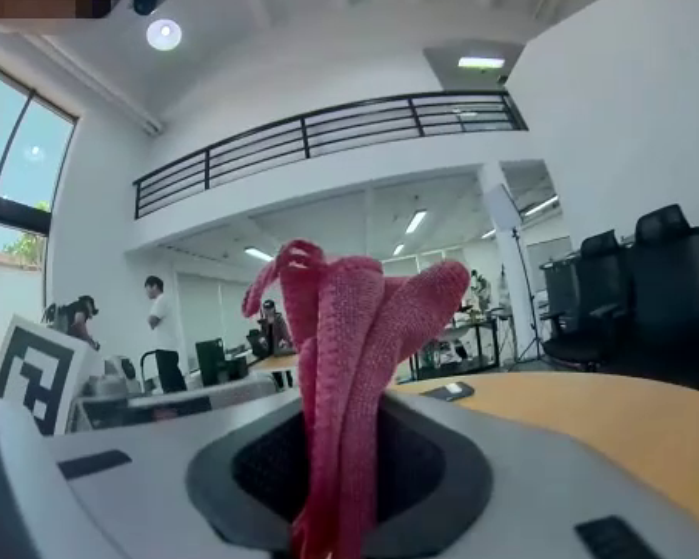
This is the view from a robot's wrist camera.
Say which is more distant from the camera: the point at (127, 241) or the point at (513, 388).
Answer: The point at (127, 241) is the more distant one.
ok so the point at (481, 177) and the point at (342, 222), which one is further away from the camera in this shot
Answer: It would be the point at (342, 222).
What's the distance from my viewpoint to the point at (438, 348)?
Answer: The camera is 8.4 ft from the point at (438, 348).
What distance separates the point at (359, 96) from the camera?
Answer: Approximately 8.9 ft.
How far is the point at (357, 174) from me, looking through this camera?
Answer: I'd say 8.2 ft.
